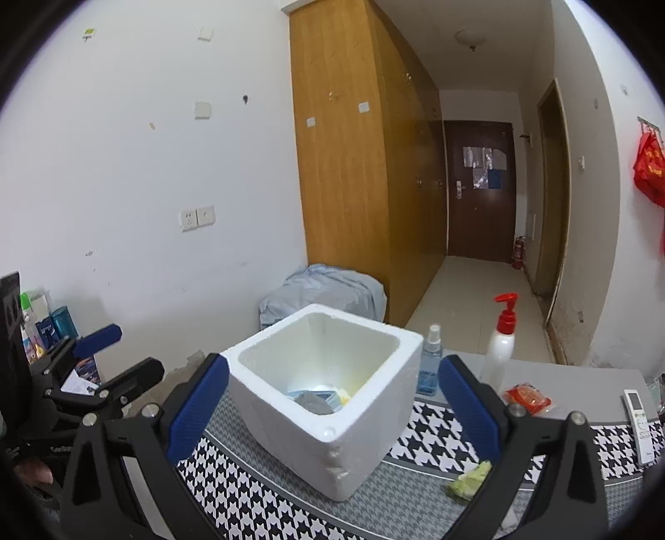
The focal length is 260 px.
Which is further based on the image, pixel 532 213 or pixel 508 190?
pixel 508 190

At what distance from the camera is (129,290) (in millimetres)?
776

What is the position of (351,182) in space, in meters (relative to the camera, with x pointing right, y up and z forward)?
(0.107, 0.569, 1.364)

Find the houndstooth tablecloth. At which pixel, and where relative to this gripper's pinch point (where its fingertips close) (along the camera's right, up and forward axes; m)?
[432, 436], offset (0.143, -0.186, 0.170)

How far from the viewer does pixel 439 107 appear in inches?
107.52

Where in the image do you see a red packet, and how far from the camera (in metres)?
[528,399], 0.286 metres

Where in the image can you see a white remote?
(640, 420)

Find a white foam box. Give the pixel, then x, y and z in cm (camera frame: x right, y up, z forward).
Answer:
[328, 432], at (-0.3, -11.4, 16.9)

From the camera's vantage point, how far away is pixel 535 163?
1.962 m

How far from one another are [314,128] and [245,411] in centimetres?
154.1

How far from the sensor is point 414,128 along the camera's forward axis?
1636 millimetres

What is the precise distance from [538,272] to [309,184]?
2403 mm

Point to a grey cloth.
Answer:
(314, 404)

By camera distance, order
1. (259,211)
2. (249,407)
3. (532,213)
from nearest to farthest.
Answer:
(249,407)
(259,211)
(532,213)

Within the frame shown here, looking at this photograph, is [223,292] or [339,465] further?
[223,292]

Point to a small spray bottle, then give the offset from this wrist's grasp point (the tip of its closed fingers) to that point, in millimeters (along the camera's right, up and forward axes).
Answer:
(430,362), offset (150, -86, 231)

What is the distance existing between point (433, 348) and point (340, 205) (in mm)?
1237

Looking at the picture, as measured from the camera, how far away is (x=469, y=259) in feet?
10.841

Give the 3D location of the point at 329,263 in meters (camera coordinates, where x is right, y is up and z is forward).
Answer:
(-0.023, 0.121, 1.658)

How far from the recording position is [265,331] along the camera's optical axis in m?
0.317

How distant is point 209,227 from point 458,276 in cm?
266.4

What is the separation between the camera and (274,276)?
58.39 inches

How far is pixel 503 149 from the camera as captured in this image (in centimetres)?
254.9
